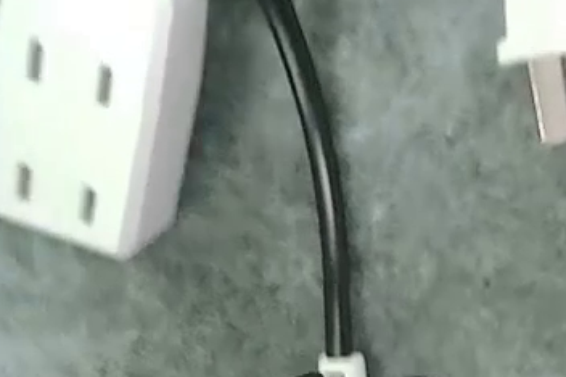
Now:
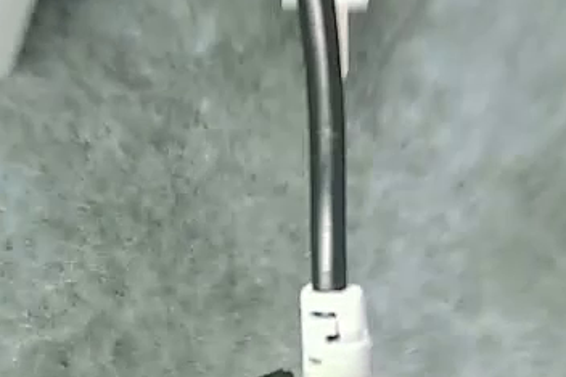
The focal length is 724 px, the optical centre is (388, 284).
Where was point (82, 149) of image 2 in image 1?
[270, 292]
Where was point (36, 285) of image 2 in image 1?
out of view
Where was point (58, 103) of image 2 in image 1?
[236, 245]
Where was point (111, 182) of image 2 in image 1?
[311, 327]
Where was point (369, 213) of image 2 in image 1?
out of view
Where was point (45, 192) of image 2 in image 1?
[235, 353]
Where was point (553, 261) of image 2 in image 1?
out of view
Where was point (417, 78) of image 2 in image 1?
out of view
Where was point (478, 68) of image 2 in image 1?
out of view
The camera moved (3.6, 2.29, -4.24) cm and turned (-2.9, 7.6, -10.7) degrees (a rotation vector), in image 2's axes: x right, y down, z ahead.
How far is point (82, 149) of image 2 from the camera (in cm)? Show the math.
In image 1: (270, 292)
Lens distortion: small
Corrected for the turn = (270, 292) rotated by (2.9, -7.6, 10.7) degrees = (173, 223)
Shift in x = 173 − 82 = 91 px
Pixels from centre = 173 − 388 = -215 px
Depth = (focal length × move right − pixels from centre × move ahead) ÷ shift = (724 × 3.6 − (-215) × (-4.24)) ÷ 91 = (2606.4 − 911.6) ÷ 91 = 1694.8 ÷ 91 = 18.6 cm
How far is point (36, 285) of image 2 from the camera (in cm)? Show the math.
In image 1: out of view, so can't triangulate
Estimated depth ≈ 19.9 cm
